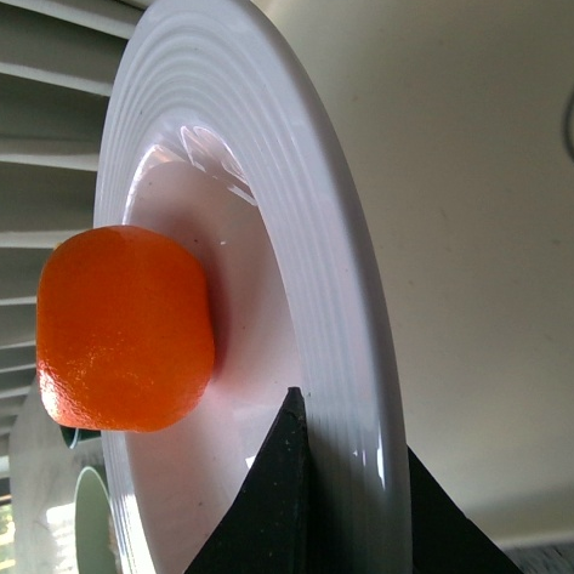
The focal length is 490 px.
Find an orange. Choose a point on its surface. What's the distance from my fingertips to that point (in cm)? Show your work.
Where the fingertips would meet: at (328, 401), depth ≈ 10.0 cm
Orange: at (124, 327), depth ≈ 14.3 cm
Forward = object depth - fingertip depth = 14.3 - 10.0 = 4.3 cm
Right of the fingertips ≈ -5.7 cm
Down from the fingertips ≈ -1.2 cm
Distance = √(forward² + right² + down²) = √(4.3² + (-5.7)² + (-1.2)²) = 7.2 cm
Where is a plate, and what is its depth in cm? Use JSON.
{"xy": [223, 189], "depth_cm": 14.7}
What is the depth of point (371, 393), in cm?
6.1
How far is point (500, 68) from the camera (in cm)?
14.9
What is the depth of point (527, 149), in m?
0.14
